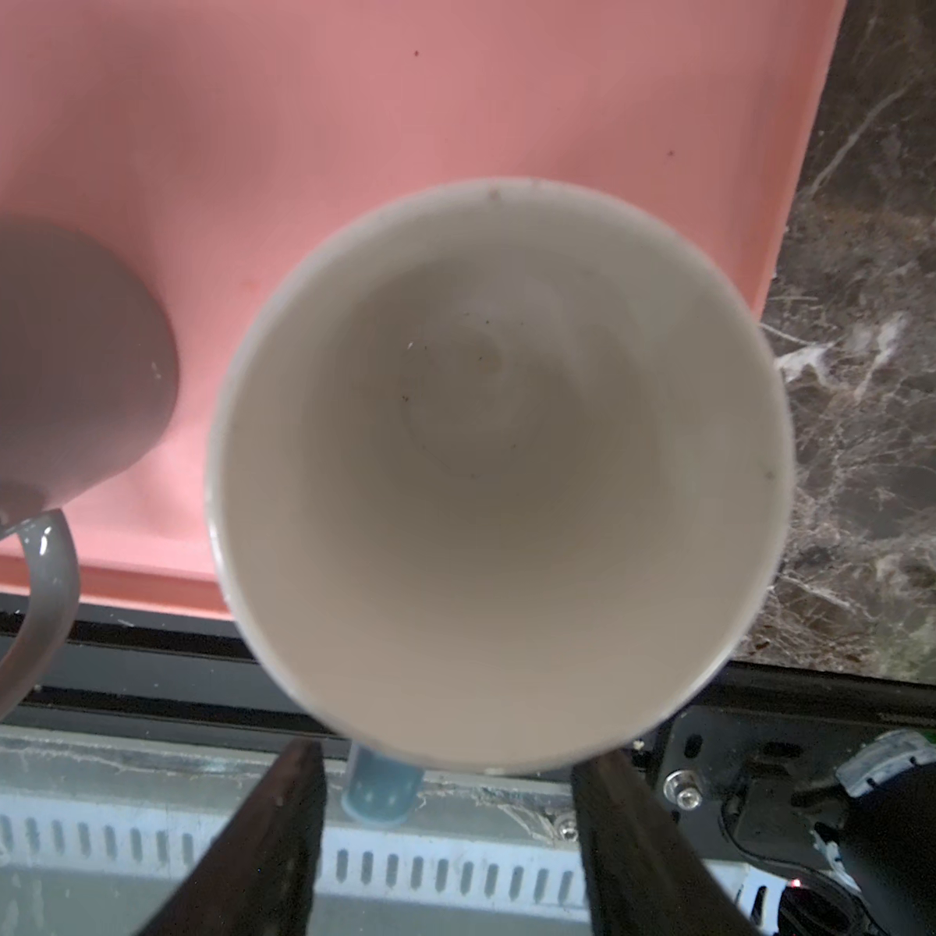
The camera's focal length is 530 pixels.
left/right shift for the tray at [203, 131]: Left by 3 inches.
TCP to the tray along tool axis: 5 inches.
